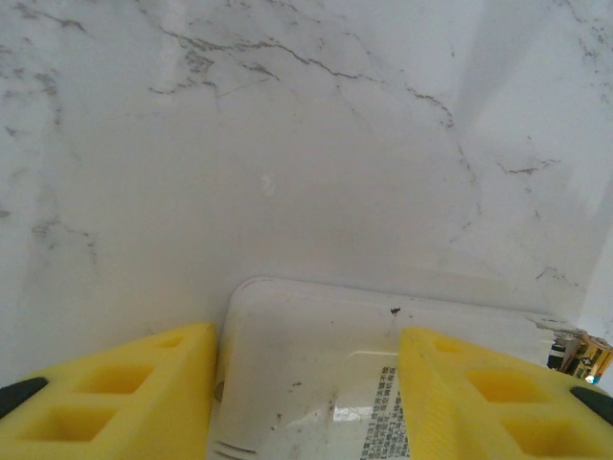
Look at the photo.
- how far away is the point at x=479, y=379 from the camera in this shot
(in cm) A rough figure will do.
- 7 cm.
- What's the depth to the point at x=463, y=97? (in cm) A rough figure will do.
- 11 cm.
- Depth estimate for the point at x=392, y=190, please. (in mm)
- 105 mm.
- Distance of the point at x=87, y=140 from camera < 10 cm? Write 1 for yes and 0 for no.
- 1
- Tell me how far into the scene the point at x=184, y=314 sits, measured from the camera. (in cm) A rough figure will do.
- 9 cm.
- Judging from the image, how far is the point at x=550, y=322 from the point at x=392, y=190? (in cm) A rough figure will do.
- 8 cm.
